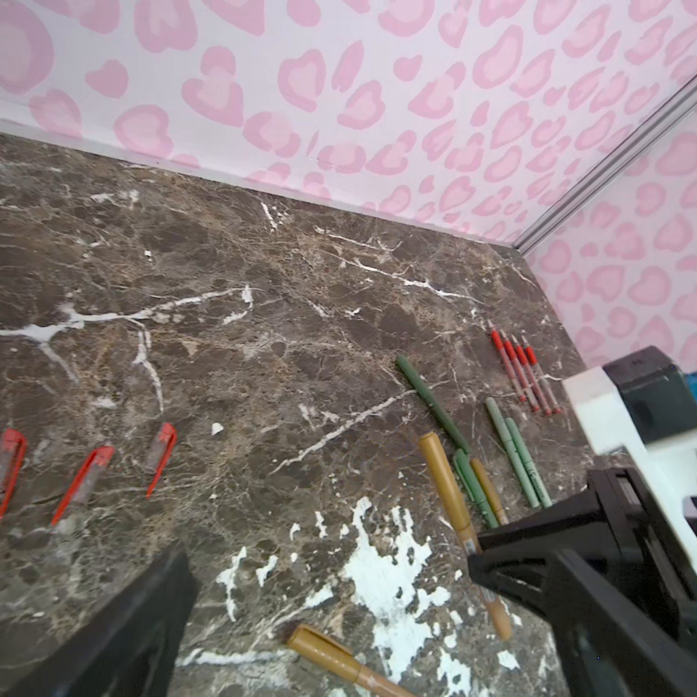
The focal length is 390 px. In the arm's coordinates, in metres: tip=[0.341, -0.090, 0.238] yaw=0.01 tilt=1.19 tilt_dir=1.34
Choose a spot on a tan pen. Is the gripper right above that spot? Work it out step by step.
Tan pen: pixel (439, 468)
Where the gripper would land: (170, 635)
Gap right in the picture ≈ 0.097 m
Gap up in the picture ≈ 0.068 m
Picture right, in the arm's axes = (cos(yaw), sin(yaw)) = (cos(0.01), sin(0.01)) = (1.000, 0.010)
Picture up, in the arm's axes = (-sin(yaw), cos(yaw)) = (-0.010, 1.000)
Move = gap right × picture right + gap up × picture up = 0.097 × (1.000, 0.010) + 0.068 × (-0.010, 1.000) = (0.096, 0.069) m
New position = tip + move = (0.341, -0.090) + (0.096, 0.069) = (0.437, -0.021) m
Length of the move = √(0.096² + 0.069²) = 0.118 m
Lined up (within 0.02 m)? 0.118 ≥ 0.02, so no
